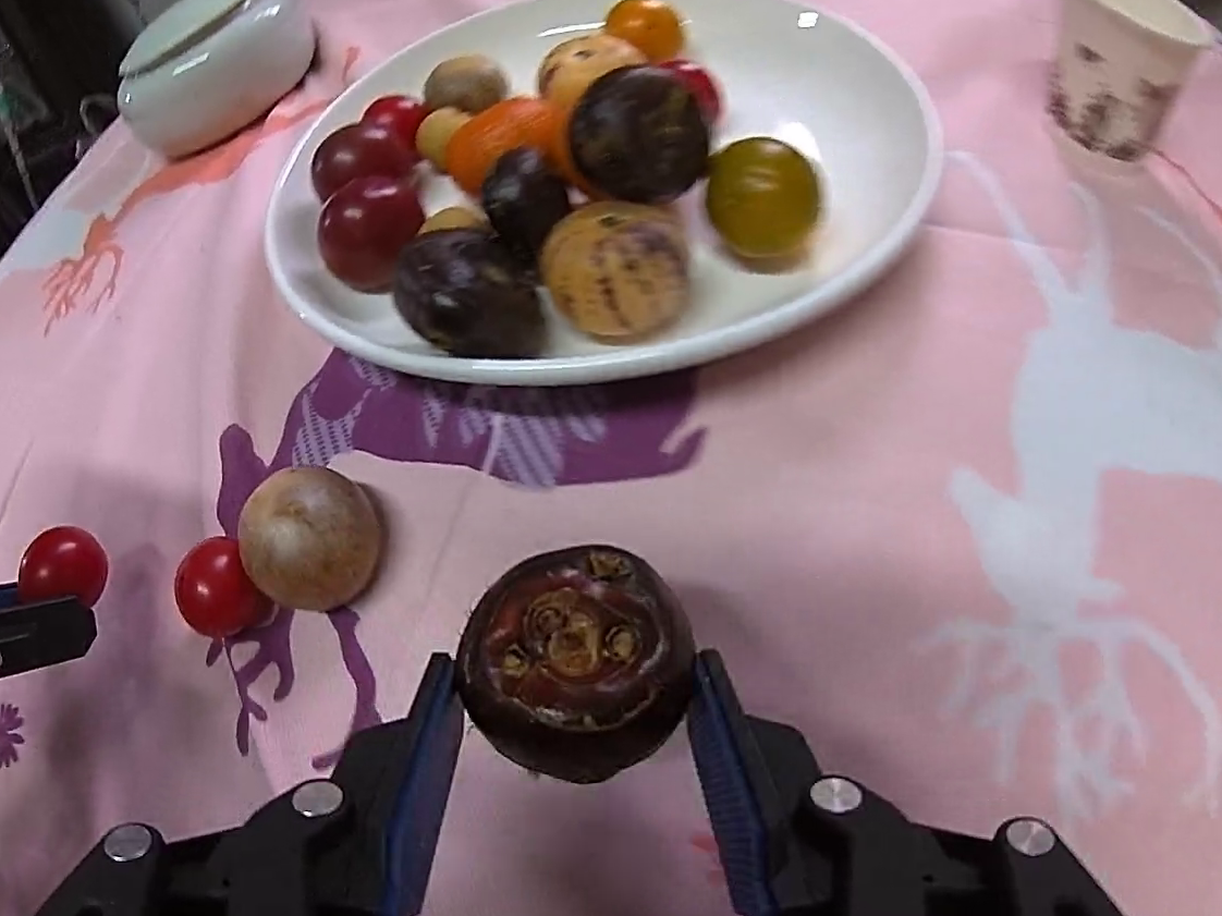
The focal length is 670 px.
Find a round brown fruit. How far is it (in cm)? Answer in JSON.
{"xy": [573, 662], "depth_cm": 11.0}
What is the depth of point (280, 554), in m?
0.165
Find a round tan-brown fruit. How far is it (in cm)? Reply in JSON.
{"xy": [615, 269], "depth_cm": 16.8}
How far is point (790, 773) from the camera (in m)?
0.082
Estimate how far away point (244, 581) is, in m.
0.176
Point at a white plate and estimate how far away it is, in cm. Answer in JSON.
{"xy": [803, 77], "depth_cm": 23.5}
